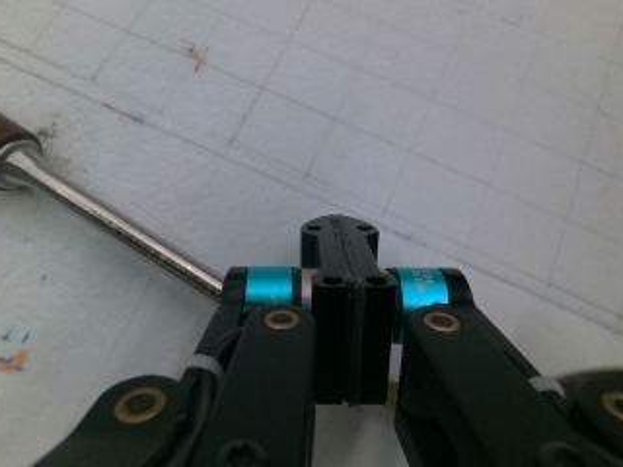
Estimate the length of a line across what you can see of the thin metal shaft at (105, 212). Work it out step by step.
Actual span ≈ 6.2 cm
Endpoints: (0, 156), (209, 268)
Apparent span = √((209 − 0)² + (268 − 156)²) = 237 px
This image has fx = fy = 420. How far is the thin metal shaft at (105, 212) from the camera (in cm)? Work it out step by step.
Distance from the camera = focal length × actual span ÷ apparent span = 420 × 6.2 ÷ 237 = 11.0 cm
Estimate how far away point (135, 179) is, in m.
0.118
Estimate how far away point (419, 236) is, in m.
0.115
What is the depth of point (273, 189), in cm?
11.8
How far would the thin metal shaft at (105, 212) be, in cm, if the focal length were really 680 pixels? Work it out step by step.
Distance from the camera = focal length × actual span ÷ apparent span = 680 × 6.2 ÷ 237 = 17.8 cm
